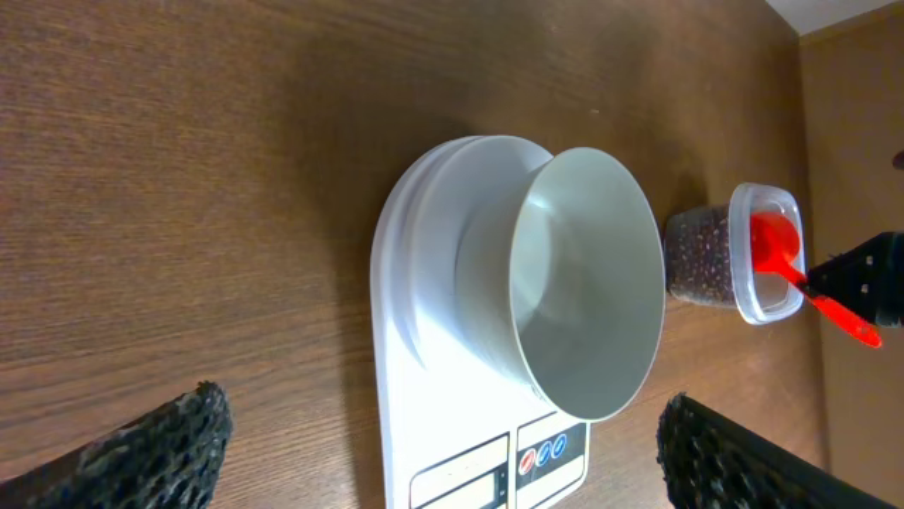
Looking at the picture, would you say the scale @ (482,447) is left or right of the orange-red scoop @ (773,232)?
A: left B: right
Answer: A
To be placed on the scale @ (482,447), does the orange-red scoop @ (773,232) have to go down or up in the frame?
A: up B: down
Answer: B
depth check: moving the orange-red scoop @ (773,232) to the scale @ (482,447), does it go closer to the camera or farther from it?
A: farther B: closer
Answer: B
